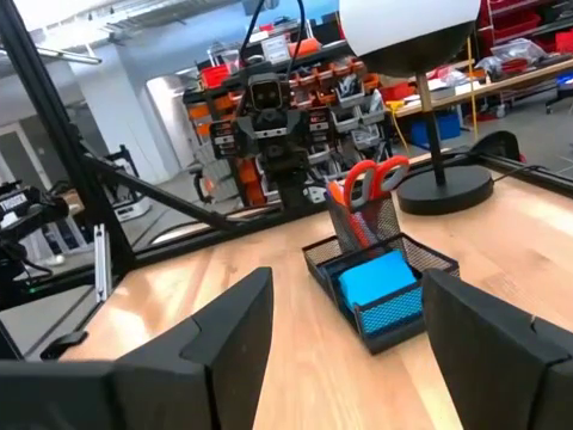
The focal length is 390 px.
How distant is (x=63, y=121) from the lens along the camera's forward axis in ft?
2.288

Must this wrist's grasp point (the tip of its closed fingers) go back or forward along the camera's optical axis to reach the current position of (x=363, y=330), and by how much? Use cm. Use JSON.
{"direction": "forward", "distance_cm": 24.0}

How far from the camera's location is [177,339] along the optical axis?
2.63 inches

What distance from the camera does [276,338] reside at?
0.420 meters

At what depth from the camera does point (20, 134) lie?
489.2cm

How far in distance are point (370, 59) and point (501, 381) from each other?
550 mm

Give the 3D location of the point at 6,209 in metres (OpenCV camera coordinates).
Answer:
(-0.519, -0.010, 0.752)

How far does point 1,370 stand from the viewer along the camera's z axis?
0.123 ft

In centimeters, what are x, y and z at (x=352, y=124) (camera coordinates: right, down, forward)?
(38.1, -51.4, 221.9)

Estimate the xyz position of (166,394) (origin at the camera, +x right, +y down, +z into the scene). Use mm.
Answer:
(-14, 21, 46)

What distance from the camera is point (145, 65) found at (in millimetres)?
5164

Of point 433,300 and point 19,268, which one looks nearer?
point 433,300

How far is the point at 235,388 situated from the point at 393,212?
0.388 metres

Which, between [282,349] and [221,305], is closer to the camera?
[221,305]

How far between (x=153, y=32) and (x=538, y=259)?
5.580m

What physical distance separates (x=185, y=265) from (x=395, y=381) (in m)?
0.485

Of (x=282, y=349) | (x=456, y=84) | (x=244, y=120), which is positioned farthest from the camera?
(x=456, y=84)

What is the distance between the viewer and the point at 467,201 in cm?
56.3

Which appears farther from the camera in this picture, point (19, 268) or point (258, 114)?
point (19, 268)

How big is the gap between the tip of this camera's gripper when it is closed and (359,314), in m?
0.254

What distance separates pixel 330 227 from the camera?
2.182ft

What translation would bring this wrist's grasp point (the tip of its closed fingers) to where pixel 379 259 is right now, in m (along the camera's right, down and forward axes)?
(0.077, 0.026, 0.283)

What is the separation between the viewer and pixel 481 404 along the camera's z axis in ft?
0.244

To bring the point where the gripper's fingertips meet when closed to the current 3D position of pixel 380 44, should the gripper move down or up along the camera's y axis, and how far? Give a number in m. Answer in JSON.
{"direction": "up", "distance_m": 0.248}

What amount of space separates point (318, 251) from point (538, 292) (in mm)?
266

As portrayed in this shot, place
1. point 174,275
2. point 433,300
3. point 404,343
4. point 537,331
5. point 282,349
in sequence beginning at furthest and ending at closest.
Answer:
point 174,275
point 282,349
point 404,343
point 433,300
point 537,331

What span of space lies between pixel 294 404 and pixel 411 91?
241.8 cm
